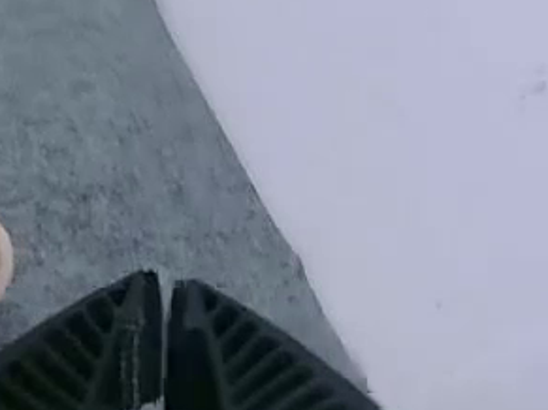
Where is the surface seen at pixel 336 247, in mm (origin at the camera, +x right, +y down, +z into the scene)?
(43, 29, 604)

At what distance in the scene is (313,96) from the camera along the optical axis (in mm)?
605

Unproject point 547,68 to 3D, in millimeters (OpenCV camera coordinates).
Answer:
(156, -79, 499)

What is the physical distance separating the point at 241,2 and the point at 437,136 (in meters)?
0.19

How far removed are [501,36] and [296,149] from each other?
16.9 cm

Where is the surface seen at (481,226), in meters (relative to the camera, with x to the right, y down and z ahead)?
(0.125, 0.012, 0.534)

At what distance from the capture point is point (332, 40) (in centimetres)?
59.1

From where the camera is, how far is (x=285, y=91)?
0.62 metres

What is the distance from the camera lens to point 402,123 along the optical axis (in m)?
0.56

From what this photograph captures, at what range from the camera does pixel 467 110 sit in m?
0.53

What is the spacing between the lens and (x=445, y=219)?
550mm

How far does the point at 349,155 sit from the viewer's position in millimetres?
590

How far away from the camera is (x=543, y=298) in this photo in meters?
0.51

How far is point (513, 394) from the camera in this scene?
1.745 feet

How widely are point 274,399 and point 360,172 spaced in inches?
19.18
